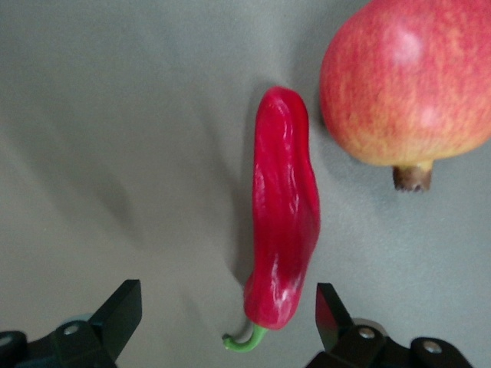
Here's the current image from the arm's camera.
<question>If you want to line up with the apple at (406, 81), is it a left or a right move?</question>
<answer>right</answer>
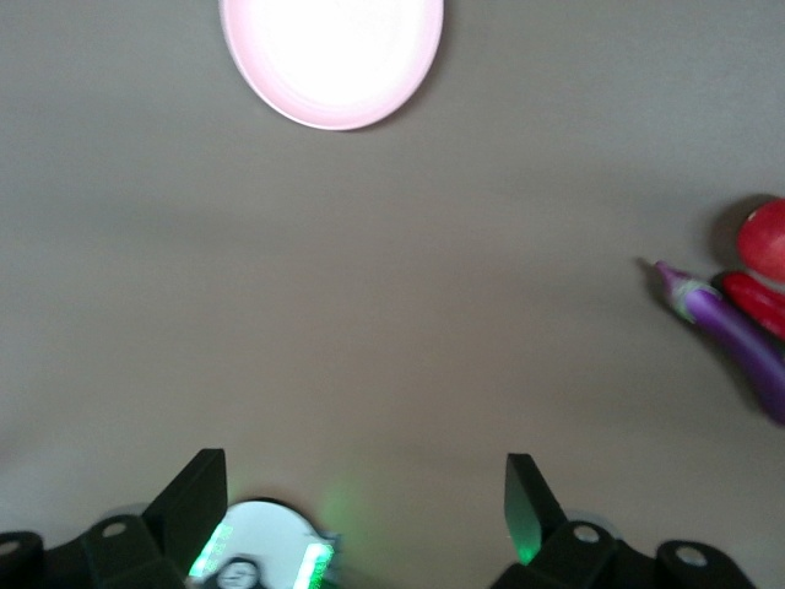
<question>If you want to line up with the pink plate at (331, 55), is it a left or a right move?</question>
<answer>left</answer>
